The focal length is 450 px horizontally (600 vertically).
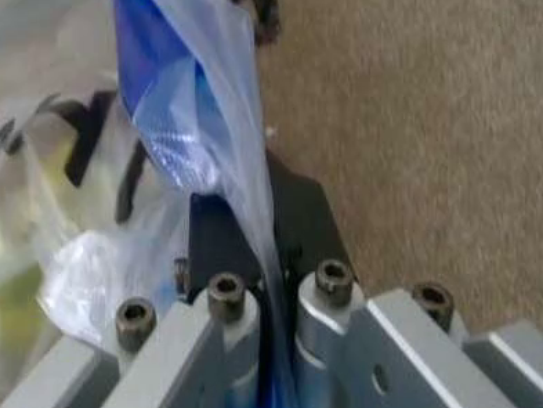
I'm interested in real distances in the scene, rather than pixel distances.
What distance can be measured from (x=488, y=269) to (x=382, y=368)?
287 millimetres

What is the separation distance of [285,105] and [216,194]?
0.306 metres

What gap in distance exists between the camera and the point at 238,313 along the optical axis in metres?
0.091

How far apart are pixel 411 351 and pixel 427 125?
12.27 inches

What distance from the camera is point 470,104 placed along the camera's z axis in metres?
0.356

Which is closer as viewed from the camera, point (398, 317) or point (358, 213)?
point (398, 317)

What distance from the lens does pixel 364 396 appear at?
8.8cm

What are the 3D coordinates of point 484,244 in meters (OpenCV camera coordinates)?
(0.147, 0.020, 0.341)

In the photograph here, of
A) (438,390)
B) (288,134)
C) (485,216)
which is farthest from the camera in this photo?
(288,134)

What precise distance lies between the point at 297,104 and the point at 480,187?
0.492 ft

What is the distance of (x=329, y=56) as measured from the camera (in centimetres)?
40.1

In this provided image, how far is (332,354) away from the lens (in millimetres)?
92

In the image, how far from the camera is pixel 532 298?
0.327 meters

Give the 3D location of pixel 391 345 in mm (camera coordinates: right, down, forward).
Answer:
(19, 17, 78)

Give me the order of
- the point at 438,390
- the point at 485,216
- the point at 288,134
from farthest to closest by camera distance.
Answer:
the point at 288,134 → the point at 485,216 → the point at 438,390

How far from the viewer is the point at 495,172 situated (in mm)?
344

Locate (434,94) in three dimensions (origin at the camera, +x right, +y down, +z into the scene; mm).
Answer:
(124, -64, 365)

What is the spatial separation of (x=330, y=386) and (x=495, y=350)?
1.17 inches

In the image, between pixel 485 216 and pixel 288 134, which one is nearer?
pixel 485 216

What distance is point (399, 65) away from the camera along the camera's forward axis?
0.378m

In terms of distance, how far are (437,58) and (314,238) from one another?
302 mm

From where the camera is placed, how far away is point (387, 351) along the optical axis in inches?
3.12

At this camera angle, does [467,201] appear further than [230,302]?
Yes
